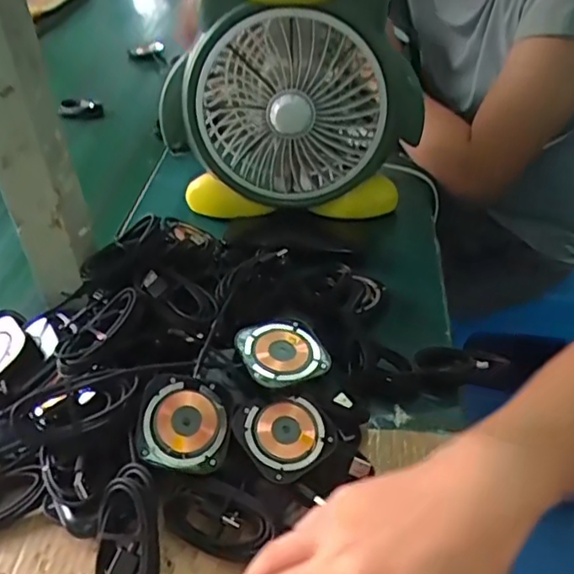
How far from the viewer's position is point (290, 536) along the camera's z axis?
0.326 meters

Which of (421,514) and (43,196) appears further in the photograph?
(43,196)

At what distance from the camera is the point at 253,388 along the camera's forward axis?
419 millimetres

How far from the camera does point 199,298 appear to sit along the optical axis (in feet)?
1.504

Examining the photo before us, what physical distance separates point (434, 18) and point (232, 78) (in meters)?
0.501

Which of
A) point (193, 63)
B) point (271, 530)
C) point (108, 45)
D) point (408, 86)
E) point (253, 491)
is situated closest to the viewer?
point (271, 530)

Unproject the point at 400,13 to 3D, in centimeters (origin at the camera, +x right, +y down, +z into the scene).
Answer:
(20.6, -49.7, 110.7)

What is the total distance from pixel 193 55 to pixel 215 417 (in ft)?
1.211

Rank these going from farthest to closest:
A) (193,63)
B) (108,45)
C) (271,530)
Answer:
(108,45) → (193,63) → (271,530)

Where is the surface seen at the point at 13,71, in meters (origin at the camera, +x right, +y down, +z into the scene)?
(-0.170, -0.134, 0.377)

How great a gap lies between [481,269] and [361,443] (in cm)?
56.6

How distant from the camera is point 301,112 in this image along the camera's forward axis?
1.979 feet

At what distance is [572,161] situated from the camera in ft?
2.651

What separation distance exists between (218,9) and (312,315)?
0.299m

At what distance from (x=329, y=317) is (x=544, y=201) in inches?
20.49

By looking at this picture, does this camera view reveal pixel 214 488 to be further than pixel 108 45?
No

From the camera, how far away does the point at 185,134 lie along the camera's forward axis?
2.095 feet

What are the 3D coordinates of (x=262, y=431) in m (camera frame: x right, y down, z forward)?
(-0.017, 0.099, 0.415)

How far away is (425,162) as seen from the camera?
777 mm

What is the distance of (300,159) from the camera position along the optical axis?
2.124 feet

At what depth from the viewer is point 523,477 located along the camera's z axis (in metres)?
0.326

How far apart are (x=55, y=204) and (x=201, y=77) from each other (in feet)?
0.728

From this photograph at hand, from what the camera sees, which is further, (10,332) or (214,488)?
(10,332)
